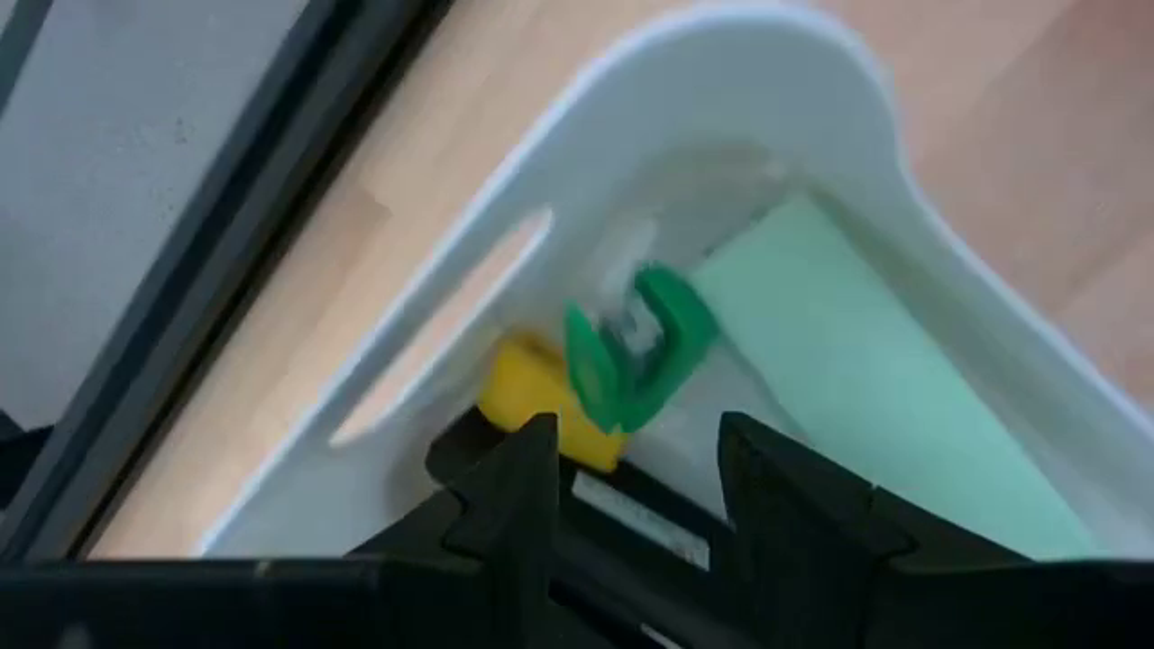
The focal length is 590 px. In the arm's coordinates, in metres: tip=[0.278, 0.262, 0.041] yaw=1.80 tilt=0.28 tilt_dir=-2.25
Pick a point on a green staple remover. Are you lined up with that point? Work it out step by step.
Green staple remover: pixel (630, 343)
Spot straight below the gripper: (640, 415)
Gap right in the picture ≈ -0.003 m
Gap up in the picture ≈ 0.013 m
Picture right, in the arm's axes = (cos(yaw), sin(yaw)) = (cos(1.80), sin(1.80)) = (-0.227, 0.974)
Picture up, in the arm's axes = (-sin(yaw), cos(yaw)) = (-0.974, -0.227)
Move = gap right · picture right + gap up · picture up = -0.003 · (-0.227, 0.974) + 0.013 · (-0.974, -0.227) = (-0.012, -0.006) m
New position = tip + move = (0.278, 0.262) + (-0.012, -0.006) = (0.266, 0.256) m
Length of the move = √((-0.012)² + (-0.006)²) = 0.013 m
Lined up (within 0.02 m)? 0.013 < 0.02, so yes
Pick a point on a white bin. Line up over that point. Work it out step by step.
White bin: pixel (758, 73)
Spot straight below the gripper: (640, 415)
Gap right in the picture ≈ 0.019 m
Gap up in the picture ≈ 0.057 m
Picture right, in the arm's axes = (cos(yaw), sin(yaw)) = (cos(1.80), sin(1.80)) = (-0.227, 0.974)
Picture up, in the arm's axes = (-sin(yaw), cos(yaw)) = (-0.974, -0.227)
Move = gap right · picture right + gap up · picture up = 0.019 · (-0.227, 0.974) + 0.057 · (-0.974, -0.227) = (-0.060, 0.006) m
New position = tip + move = (0.278, 0.262) + (-0.060, 0.006) = (0.218, 0.268) m
Length of the move = √((-0.060)² + 0.006²) = 0.060 m
Lined up to begin with (within 0.02 m)? 0.060 ≥ 0.02, so no
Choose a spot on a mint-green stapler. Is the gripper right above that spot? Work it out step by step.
Mint-green stapler: pixel (866, 377)
Spot straight below the gripper: (640, 415)
Gap right in the picture ≈ 0.039 m
Gap up in the picture ≈ 0.012 m
Picture right, in the arm's axes = (cos(yaw), sin(yaw)) = (cos(1.80), sin(1.80)) = (-0.227, 0.974)
Picture up, in the arm's axes = (-sin(yaw), cos(yaw)) = (-0.974, -0.227)
Move = gap right · picture right + gap up · picture up = 0.039 · (-0.227, 0.974) + 0.012 · (-0.974, -0.227) = (-0.021, 0.035) m
New position = tip + move = (0.278, 0.262) + (-0.021, 0.035) = (0.257, 0.297) m
Length of the move = √((-0.021)² + 0.035²) = 0.041 m
Lined up (within 0.02 m)? 0.041 ≥ 0.02, so no
